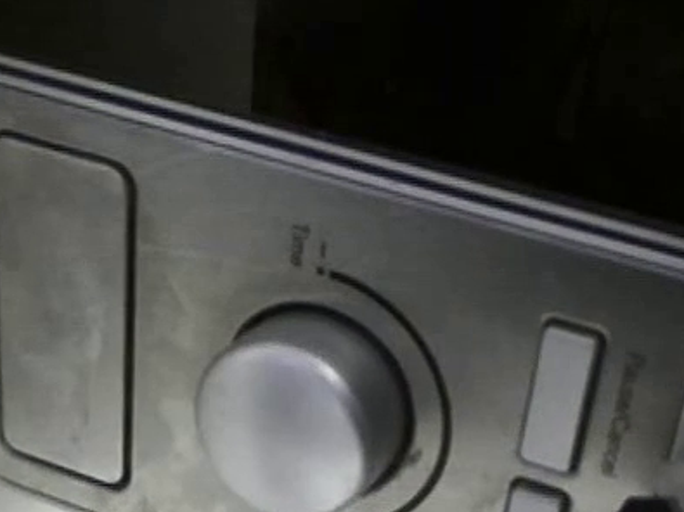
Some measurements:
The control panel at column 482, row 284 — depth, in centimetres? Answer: 17.8 cm
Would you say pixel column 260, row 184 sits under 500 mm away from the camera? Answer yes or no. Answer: Yes
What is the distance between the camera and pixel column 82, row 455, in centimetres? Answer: 22.5 cm
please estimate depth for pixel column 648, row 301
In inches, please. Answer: 6.6 in
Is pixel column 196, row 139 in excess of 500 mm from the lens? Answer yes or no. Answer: No
